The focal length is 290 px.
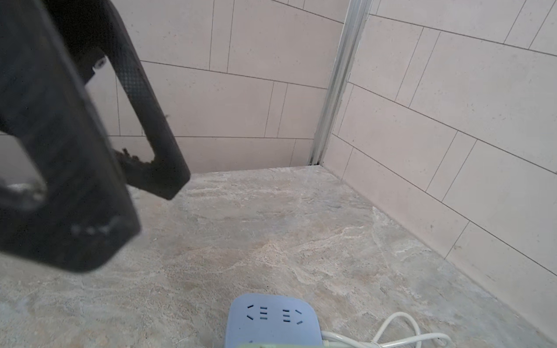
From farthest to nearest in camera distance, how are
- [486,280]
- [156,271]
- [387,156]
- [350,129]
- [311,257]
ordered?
[350,129] → [387,156] → [486,280] → [311,257] → [156,271]

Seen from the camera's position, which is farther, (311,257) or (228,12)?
(228,12)

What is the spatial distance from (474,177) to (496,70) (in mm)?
164

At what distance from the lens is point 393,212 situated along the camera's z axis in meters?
0.656

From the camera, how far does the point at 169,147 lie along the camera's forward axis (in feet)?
0.426

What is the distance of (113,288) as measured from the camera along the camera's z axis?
32.1 cm

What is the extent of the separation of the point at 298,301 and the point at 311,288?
0.220 ft

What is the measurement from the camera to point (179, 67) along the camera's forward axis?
57.7 centimetres

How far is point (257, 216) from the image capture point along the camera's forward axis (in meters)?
0.507

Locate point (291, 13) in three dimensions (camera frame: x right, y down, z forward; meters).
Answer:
(0.027, -0.296, 0.649)

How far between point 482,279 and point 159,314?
0.541 m

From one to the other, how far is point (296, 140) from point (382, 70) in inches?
9.90

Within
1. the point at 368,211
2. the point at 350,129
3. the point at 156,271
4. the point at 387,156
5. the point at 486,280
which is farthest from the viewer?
the point at 350,129

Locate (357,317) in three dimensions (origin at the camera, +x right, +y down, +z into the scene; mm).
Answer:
(103, 174, 359)

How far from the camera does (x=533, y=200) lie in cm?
45.4

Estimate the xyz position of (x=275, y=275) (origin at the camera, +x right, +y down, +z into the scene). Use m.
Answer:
(-0.004, 0.132, 0.391)

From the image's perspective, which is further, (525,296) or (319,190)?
(319,190)

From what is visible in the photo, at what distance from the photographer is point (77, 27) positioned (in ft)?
0.410

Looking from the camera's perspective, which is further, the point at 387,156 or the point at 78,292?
the point at 387,156

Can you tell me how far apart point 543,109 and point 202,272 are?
54.2 cm

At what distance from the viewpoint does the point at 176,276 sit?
13.96 inches

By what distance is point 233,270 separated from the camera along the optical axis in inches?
15.06

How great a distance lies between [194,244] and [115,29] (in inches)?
12.79
